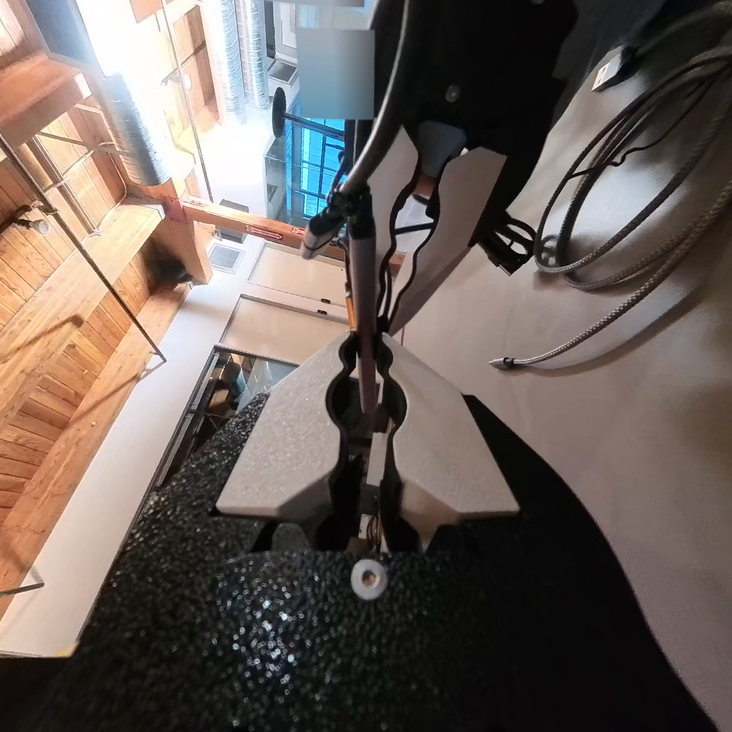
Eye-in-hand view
Operator: Estimate the camera's range to the surface at (275, 354). Roughly is fine.
Robot: Approx. 442 cm
Operator: Find the distance between the surface at (589, 27) and the camera. Roughly is fine.
Robot: Approx. 15 cm
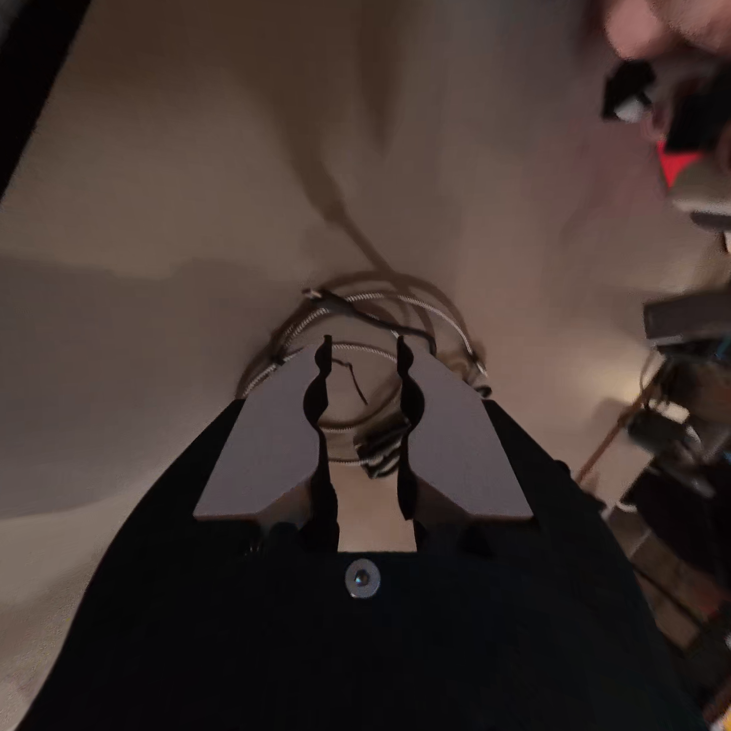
Operator: Estimate the camera's range to the surface at (551, 580). Roughly is fine.
Robot: Approx. 5 cm
Operator: Find the distance between the surface at (58, 102) and the camera. Roughly is fine.
Robot: Approx. 13 cm
